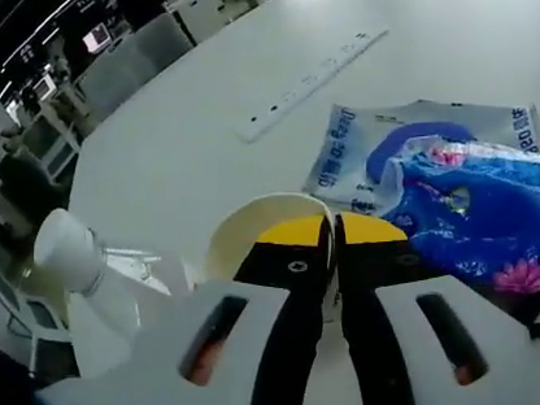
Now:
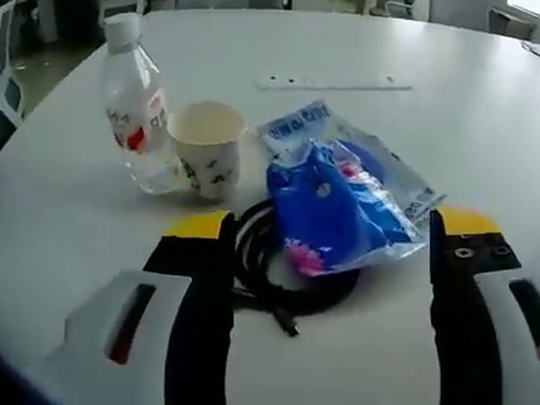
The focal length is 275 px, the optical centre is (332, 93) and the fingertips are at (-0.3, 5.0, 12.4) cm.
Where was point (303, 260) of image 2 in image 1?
[527, 278]
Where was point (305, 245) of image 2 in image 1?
[520, 263]
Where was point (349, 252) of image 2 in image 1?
out of view
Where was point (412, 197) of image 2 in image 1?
[512, 131]
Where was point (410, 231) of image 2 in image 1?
out of view
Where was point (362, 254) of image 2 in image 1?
out of view
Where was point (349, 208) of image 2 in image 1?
[516, 195]
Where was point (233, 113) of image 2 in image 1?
[280, 201]
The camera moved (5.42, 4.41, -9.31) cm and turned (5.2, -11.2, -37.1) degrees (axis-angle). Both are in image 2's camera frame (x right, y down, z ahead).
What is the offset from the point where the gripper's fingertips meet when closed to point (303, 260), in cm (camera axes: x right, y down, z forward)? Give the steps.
Match in image 1: (527, 278)
Lens distortion: too large to triangulate
Depth by eye: about 16.2 cm
Right of the camera: about -2.0 cm
Down from the camera: about 11.4 cm
Offset = (right, down, depth) - fingertips = (-2.0, 11.4, 16.2) - (-0.3, 5.0, 12.4) = (-1.7, 6.4, 3.8) cm
Between the fingers? no
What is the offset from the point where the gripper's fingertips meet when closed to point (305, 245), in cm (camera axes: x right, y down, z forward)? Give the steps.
Match in image 1: (520, 263)
Lens distortion: too large to triangulate
Depth by eye: about 17.3 cm
Right of the camera: about -1.9 cm
Down from the camera: about 10.8 cm
Offset = (right, down, depth) - fingertips = (-1.9, 10.8, 17.3) - (-0.3, 5.0, 12.4) = (-1.6, 5.8, 4.9) cm
Between the fingers? no
